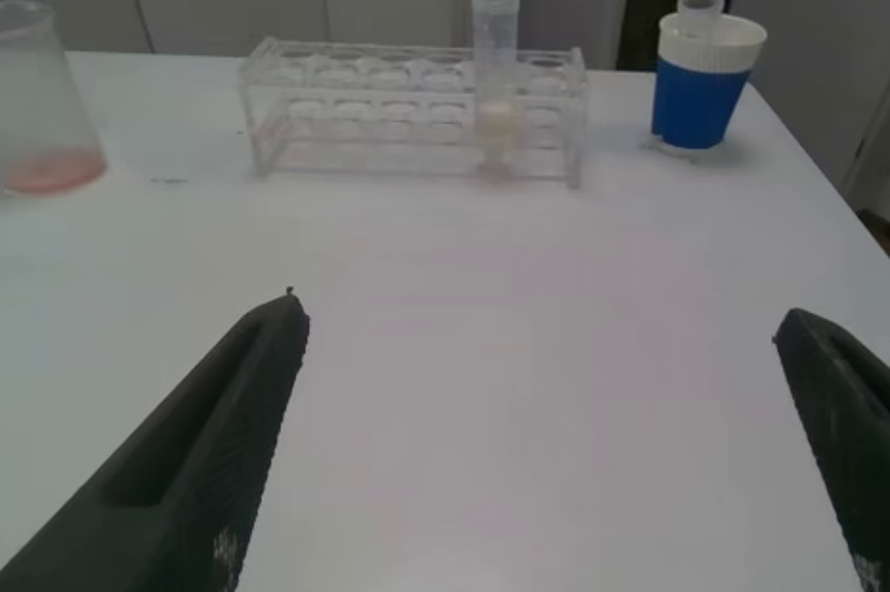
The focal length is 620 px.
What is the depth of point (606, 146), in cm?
50.8
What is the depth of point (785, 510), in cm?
25.9
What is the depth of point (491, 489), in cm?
26.3
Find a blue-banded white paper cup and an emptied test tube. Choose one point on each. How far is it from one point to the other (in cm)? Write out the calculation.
Blue-banded white paper cup: pixel (705, 65), depth ≈ 44.4 cm
Emptied test tube: pixel (487, 130), depth ≈ 43.8 cm
Gap across the image ≈ 16.5 cm
Depth gap = 44.4 − 43.8 = 0.6 cm
Total distance = √(gap across the image² + depth gap²) = √(16.5² + 0.6²) = 16.5 cm
